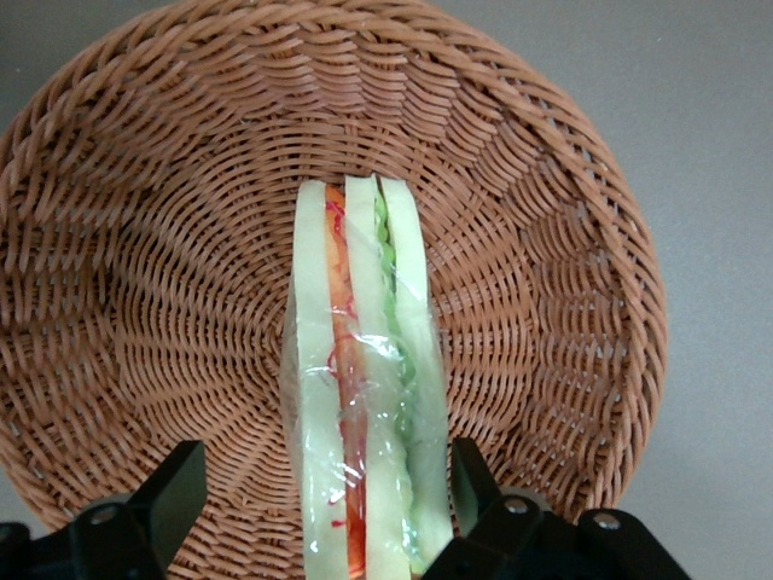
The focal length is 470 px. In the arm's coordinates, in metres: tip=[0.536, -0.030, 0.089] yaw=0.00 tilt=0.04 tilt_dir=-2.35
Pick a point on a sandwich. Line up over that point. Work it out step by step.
Sandwich: at (364, 364)
Spot straight below the gripper: (355, 446)
Gap right in the image ≈ 0.004 m
Gap up in the image ≈ 0.032 m
Image right, in the arm's axes = (cos(yaw), sin(yaw)) = (cos(0.00), sin(0.00)) = (1.000, 0.000)
Image up, in the arm's axes = (-sin(yaw), cos(yaw)) = (0.000, 1.000)
Move = gap right × image right + gap up × image up = 0.004 × (1.000, 0.000) + 0.032 × (0.000, 1.000) = (0.004, 0.032) m
Goal = tip + move = (0.536, -0.030) + (0.004, 0.032) = (0.540, 0.002) m
Distance to move = √(0.004² + 0.032²) = 0.032 m
Lined up already (within 0.02 m)? 0.032 ≥ 0.02, so no
